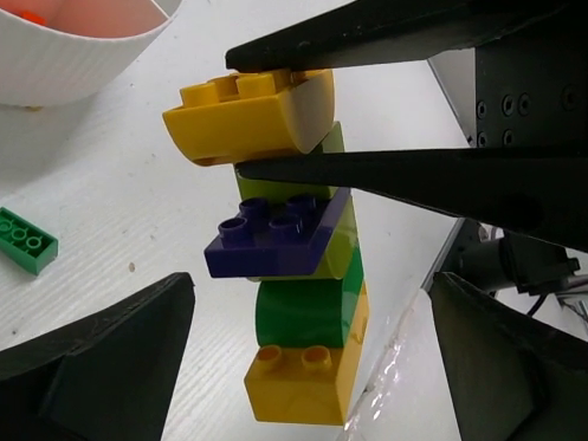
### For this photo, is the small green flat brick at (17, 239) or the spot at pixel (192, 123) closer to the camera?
spot at pixel (192, 123)

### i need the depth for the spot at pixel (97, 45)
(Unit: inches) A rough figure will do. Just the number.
8

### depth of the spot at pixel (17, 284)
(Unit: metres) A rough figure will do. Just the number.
0.25

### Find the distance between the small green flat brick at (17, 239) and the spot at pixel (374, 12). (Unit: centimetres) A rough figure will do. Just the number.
21

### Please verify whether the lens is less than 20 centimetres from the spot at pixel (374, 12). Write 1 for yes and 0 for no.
1

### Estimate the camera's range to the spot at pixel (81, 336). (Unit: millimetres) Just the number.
95

